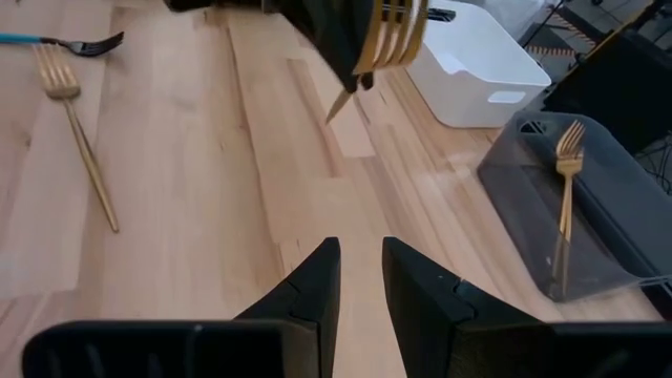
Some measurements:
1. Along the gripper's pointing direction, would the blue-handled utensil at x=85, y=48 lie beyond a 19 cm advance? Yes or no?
yes
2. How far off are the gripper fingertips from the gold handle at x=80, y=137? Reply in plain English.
Distance from the fingertips to the gold handle at x=80, y=137: 30.5 cm.
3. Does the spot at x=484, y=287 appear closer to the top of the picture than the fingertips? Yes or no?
No.
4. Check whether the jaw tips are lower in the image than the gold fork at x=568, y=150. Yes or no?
Yes.
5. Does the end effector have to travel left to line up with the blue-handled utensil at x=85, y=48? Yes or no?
yes
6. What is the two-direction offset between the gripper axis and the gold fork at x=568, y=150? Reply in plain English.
Aligning the claw with the gold fork at x=568, y=150 in the gripper's frame takes 26.3 cm to the right and 4.0 cm down.
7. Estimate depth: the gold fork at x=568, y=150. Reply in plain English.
The gold fork at x=568, y=150 sits 39.8 cm from the camera.
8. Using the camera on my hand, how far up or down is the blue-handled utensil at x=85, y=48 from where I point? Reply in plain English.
In the wrist camera image, the vertical offset of the blue-handled utensil at x=85, y=48 from the gripper's pointing line is 7.0 cm up.
